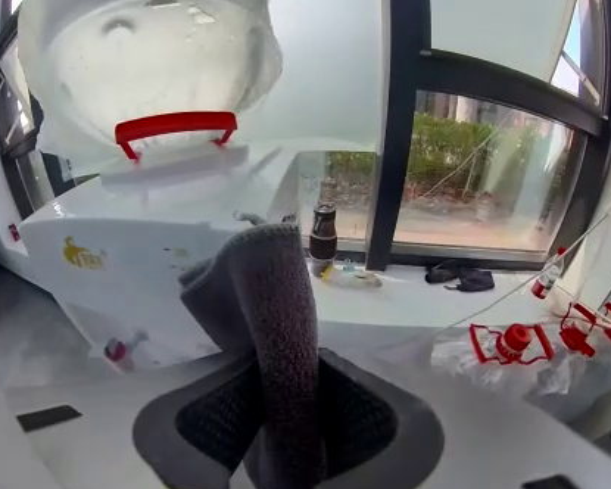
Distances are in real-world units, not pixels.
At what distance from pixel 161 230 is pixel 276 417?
12.0 cm

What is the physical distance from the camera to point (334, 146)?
0.682m

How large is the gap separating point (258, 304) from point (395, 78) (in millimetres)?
666

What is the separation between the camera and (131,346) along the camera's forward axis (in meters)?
0.222

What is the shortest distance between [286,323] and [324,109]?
0.703m

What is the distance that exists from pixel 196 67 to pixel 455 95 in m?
0.804

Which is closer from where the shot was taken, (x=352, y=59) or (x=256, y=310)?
(x=256, y=310)

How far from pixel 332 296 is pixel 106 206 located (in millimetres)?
655

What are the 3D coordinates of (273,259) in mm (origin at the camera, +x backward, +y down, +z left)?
(-89, 6, 13)

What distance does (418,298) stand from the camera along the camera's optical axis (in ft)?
2.282

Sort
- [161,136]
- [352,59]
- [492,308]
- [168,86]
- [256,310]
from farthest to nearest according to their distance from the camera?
[492,308] → [352,59] → [161,136] → [168,86] → [256,310]

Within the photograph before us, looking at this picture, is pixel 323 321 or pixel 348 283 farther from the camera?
pixel 348 283

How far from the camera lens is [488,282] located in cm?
73.5

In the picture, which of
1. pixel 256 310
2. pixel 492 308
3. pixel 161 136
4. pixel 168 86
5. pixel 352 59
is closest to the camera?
pixel 256 310

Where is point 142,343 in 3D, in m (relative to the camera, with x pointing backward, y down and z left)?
(-0.230, 0.129, 0.208)

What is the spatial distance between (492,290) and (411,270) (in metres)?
0.332

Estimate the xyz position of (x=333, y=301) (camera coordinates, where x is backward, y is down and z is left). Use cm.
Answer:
(-69.2, 17.9, -8.9)

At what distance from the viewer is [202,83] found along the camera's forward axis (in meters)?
0.151

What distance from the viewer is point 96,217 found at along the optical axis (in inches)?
4.59

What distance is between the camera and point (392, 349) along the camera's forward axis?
25.92 inches

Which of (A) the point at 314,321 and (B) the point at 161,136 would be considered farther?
(B) the point at 161,136

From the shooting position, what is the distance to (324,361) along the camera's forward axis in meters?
0.088

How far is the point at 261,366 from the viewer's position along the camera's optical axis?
0.087 meters
